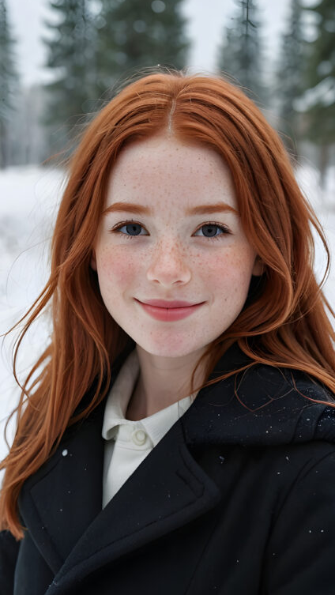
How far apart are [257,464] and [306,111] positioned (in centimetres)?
1818

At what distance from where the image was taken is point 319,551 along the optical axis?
1132 mm

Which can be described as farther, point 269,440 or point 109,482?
point 109,482

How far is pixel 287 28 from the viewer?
1010 inches

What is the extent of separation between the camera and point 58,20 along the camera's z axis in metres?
26.5

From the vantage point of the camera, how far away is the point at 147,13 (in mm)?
17829

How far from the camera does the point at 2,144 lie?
46623mm

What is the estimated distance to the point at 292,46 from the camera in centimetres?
2793

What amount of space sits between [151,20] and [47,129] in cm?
1463

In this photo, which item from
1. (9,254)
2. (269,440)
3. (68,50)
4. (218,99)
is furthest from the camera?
(68,50)

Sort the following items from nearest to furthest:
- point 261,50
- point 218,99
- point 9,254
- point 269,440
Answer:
point 269,440 < point 218,99 < point 9,254 < point 261,50

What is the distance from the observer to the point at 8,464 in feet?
5.87

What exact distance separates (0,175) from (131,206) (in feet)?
95.8

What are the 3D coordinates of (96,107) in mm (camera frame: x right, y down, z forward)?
(-283, -757, 2232)

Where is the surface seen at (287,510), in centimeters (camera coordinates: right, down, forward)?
(27, 47, 121)

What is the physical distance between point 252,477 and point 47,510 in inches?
25.7

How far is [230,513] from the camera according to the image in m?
1.27

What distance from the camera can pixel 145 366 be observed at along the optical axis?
1.74 metres

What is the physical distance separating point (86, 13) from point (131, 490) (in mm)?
21880

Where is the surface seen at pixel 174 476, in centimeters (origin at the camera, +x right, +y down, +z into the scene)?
(2, 44, 135)

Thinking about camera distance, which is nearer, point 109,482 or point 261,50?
point 109,482

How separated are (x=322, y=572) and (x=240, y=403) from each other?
1.33 feet
